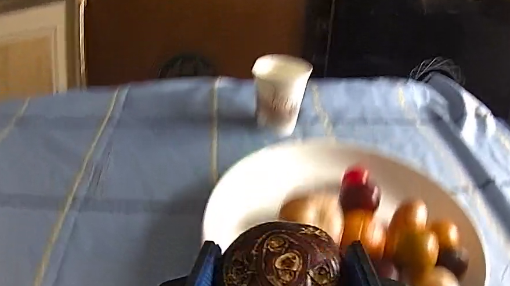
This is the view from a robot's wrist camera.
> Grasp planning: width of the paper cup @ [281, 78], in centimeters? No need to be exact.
6cm
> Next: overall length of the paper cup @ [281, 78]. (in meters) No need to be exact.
0.10m
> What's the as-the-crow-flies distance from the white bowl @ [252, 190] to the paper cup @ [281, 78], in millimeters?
154mm
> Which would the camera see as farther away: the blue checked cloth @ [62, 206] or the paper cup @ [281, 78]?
the paper cup
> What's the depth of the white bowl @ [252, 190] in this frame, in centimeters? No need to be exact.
34cm
